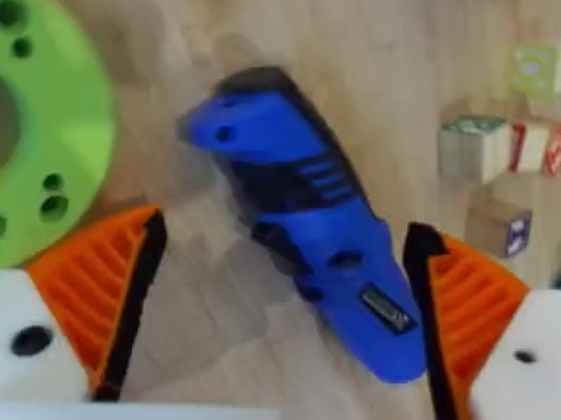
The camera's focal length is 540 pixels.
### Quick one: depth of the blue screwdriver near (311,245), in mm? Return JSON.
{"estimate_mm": 219}

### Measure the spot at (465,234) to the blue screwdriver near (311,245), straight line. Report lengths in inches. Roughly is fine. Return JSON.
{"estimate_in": 7}

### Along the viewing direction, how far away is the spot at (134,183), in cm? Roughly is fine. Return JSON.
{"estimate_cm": 20}

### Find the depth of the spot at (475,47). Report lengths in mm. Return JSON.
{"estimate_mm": 316}

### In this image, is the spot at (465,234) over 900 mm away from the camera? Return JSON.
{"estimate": false}

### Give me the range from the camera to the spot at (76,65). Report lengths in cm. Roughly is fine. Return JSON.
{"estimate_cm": 16}

